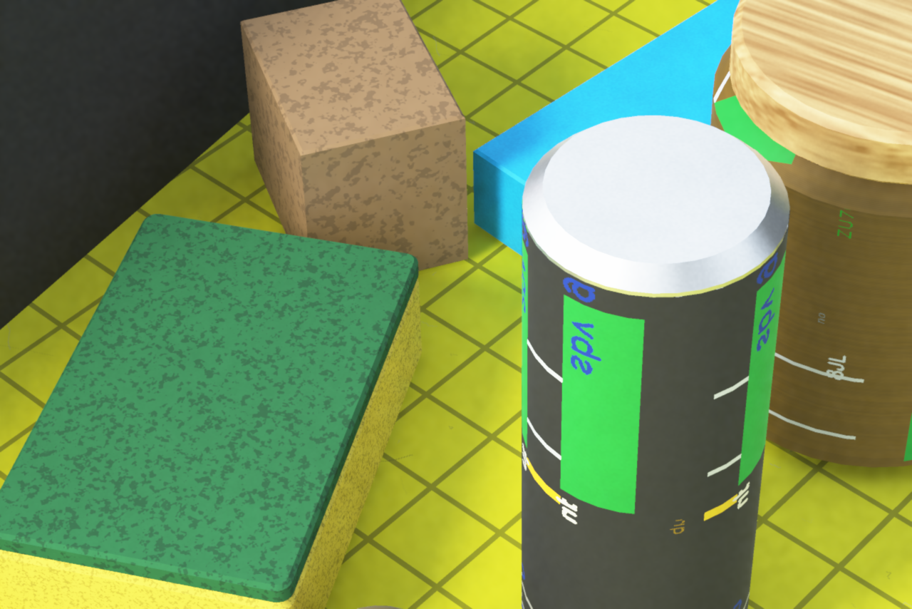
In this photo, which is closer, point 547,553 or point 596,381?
point 596,381

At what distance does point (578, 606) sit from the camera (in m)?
0.513

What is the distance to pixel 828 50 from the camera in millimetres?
531

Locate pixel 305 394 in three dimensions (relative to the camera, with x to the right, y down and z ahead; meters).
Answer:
(-0.036, 0.022, 0.557)

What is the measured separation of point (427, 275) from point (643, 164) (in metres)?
0.182

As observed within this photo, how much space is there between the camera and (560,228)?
1.476ft

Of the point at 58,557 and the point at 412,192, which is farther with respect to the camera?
the point at 412,192

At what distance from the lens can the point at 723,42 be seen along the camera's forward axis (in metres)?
0.667

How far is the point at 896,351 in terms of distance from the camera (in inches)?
21.56

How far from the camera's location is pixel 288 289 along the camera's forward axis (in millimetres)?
584

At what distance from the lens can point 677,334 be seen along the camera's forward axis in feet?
1.474

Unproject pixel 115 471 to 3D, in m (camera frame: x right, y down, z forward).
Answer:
(-0.079, 0.039, 0.540)

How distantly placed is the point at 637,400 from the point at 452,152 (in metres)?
0.167

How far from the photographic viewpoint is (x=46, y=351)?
2.032 ft

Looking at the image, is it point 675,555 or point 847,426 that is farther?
point 847,426

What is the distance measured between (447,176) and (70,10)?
10.8cm

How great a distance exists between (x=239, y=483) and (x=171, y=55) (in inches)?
6.21

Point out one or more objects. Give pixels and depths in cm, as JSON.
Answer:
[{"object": "box", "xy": [358, 130], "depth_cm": 60.4}]
